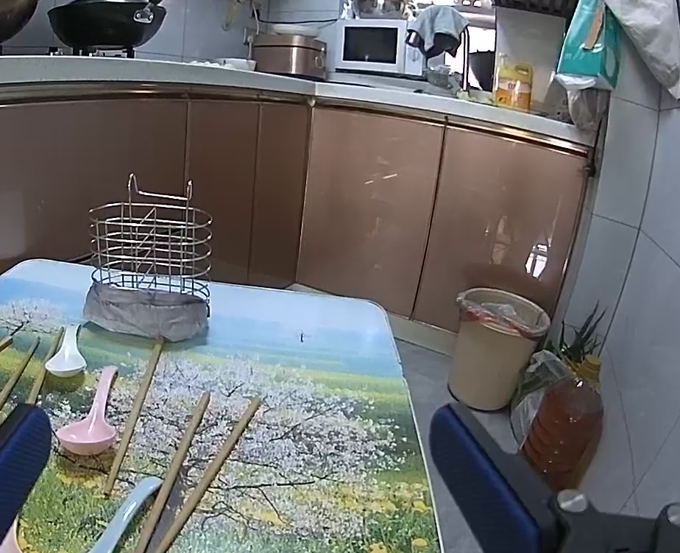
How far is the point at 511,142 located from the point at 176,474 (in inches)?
47.81

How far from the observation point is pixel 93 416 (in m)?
0.335

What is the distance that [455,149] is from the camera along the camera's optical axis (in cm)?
128.3

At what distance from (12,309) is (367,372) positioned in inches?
18.37

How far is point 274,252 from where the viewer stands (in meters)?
1.462

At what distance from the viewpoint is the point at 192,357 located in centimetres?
47.6

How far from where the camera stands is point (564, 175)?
3.820ft

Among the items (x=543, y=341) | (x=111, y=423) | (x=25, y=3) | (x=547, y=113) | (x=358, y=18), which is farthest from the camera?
(x=358, y=18)

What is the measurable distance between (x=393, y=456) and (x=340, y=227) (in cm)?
118.5

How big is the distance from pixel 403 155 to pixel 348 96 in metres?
0.256

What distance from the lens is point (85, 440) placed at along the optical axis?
0.980ft

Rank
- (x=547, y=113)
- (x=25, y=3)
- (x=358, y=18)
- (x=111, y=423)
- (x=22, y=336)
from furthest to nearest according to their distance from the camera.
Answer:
(x=358, y=18) → (x=547, y=113) → (x=25, y=3) → (x=22, y=336) → (x=111, y=423)

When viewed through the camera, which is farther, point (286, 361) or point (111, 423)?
point (286, 361)

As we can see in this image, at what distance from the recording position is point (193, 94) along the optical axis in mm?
913

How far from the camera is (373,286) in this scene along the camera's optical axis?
1539 mm

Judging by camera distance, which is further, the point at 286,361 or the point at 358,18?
the point at 358,18

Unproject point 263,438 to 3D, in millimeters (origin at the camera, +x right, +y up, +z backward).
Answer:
(-64, -145, -382)

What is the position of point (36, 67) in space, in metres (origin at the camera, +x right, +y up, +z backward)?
(-0.462, 0.339, -0.537)

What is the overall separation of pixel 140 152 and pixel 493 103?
4.533 ft

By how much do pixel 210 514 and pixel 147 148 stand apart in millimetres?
764

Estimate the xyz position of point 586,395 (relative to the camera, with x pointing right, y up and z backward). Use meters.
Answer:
(0.545, -0.247, -0.845)

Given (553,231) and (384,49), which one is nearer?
(553,231)

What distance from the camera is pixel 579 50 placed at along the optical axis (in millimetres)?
884
